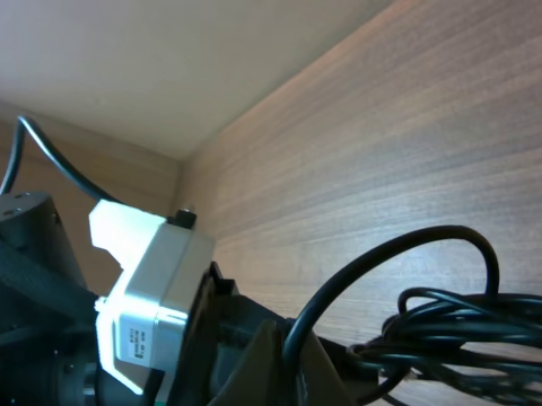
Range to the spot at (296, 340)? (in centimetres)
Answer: 7.7 cm
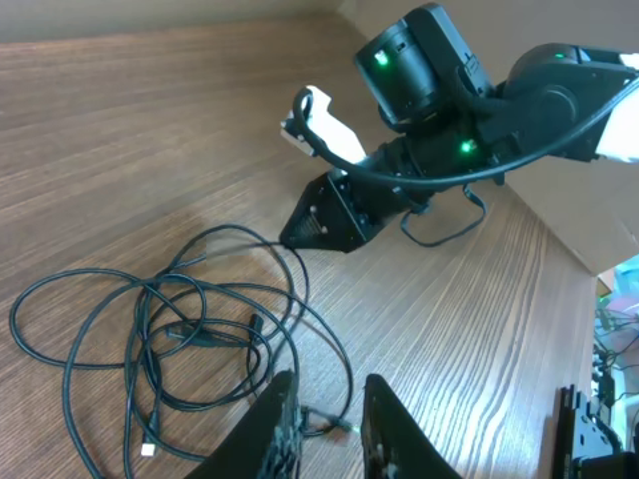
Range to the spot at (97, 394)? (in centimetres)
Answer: 30.2 cm
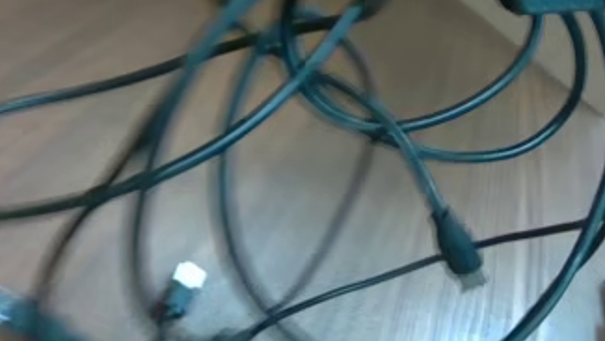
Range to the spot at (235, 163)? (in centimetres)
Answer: 42.4 cm
